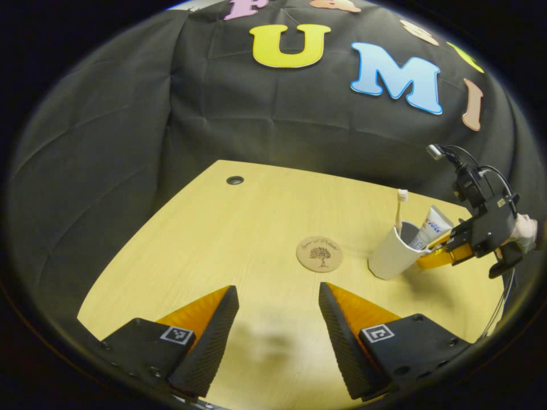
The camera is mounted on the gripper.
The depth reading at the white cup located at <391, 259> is 27.3 cm.
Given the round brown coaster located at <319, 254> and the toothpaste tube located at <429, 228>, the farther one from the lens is the round brown coaster.
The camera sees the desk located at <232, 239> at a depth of 39.5 cm.
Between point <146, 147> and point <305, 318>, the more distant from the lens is point <146, 147>.
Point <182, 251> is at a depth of 35.0 cm.
